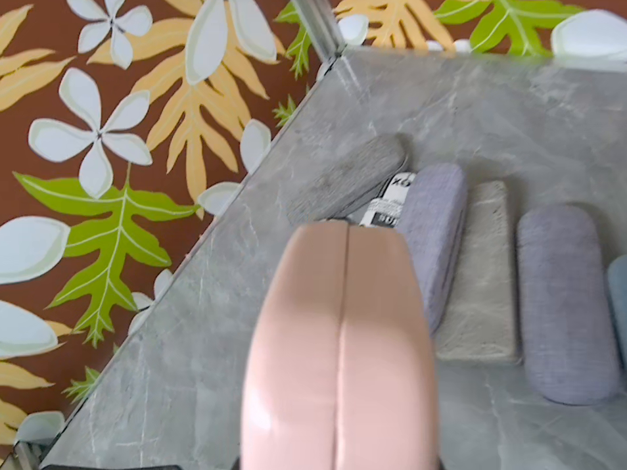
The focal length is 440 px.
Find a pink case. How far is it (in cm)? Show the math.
Pixel: (337, 465)
Endpoints: (242, 422), (436, 422)
Size in the image = 436 - 242 = 194 px
Physical size ~ 2.9 cm
Distance = focal length * physical size / size in the image = 440 * 2.9 / 194 = 6.6 cm
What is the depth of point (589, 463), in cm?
31.4
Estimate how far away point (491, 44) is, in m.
0.588
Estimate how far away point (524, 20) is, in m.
0.532
